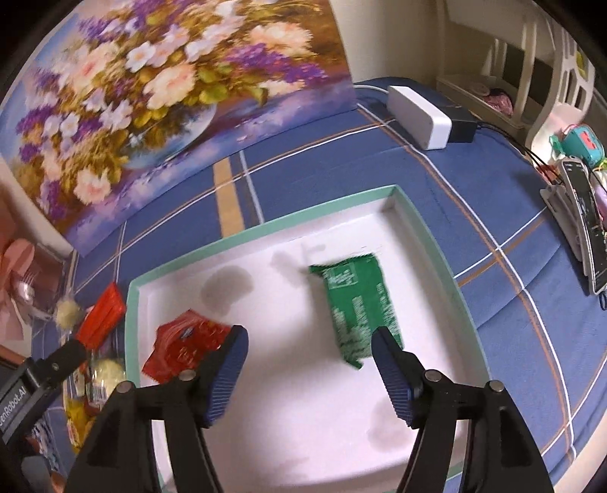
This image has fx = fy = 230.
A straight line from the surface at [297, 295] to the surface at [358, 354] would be 7.3 cm long.
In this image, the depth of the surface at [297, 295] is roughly 18.8 cm.
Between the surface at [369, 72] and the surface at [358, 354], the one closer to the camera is the surface at [358, 354].
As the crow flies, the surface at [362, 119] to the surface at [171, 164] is 28.6 cm.
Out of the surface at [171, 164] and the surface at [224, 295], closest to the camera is the surface at [224, 295].
